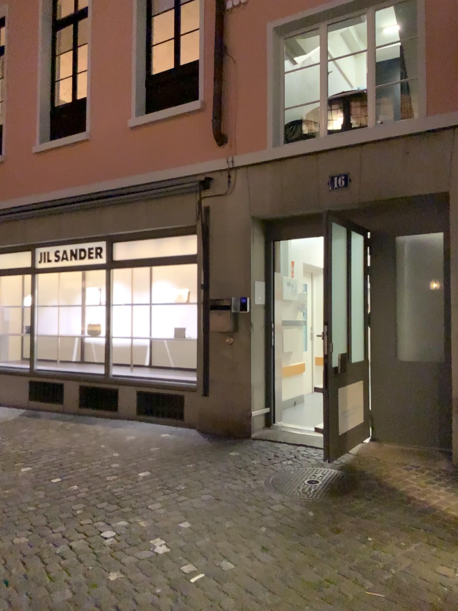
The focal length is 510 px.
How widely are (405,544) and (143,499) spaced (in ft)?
5.96

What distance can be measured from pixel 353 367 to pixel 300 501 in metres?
1.40

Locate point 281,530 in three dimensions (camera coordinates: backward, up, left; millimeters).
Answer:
(-3162, -1433, -332)

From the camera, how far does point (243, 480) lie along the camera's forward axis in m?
4.09

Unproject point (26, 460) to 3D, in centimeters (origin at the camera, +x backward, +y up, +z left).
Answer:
(-471, -150, 187)

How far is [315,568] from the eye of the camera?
2693 millimetres

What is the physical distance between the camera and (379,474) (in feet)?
13.7

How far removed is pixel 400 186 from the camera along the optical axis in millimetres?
4695

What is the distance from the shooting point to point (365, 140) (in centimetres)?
492

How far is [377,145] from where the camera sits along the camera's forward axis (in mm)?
4871

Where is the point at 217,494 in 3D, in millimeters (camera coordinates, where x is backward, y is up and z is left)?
(-3783, -1449, 81)

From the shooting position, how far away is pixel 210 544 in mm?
2996

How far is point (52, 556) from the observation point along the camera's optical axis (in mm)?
2887

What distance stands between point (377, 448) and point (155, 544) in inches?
106

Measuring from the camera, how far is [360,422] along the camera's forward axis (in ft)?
15.9
